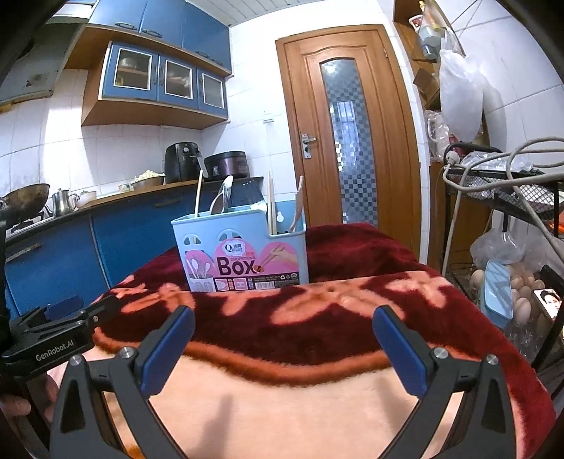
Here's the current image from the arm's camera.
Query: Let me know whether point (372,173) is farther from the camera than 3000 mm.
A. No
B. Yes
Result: A
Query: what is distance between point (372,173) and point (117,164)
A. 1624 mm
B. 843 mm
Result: A
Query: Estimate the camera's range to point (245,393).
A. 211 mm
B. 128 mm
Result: B
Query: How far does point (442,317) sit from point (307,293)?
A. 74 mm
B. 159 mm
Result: B
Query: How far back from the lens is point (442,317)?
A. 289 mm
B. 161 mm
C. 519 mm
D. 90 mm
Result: B
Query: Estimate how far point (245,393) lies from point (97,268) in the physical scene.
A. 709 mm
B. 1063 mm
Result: A
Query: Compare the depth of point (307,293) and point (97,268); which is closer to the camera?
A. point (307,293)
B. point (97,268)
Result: A
